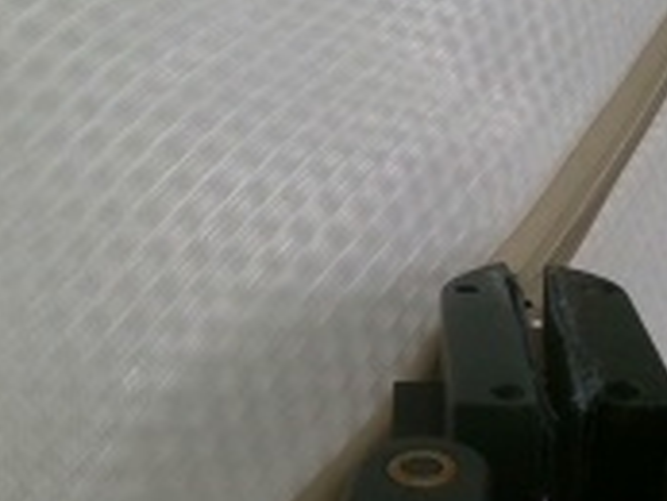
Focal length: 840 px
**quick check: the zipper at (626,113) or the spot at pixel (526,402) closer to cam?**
the spot at pixel (526,402)

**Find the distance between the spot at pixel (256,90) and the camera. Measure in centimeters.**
about 15.0 centimeters

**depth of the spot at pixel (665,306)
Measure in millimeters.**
about 165 millimeters

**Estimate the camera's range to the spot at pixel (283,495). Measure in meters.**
about 0.117 meters

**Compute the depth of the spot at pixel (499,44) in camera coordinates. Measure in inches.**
about 6.7 inches

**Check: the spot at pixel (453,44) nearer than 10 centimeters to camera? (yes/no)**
no

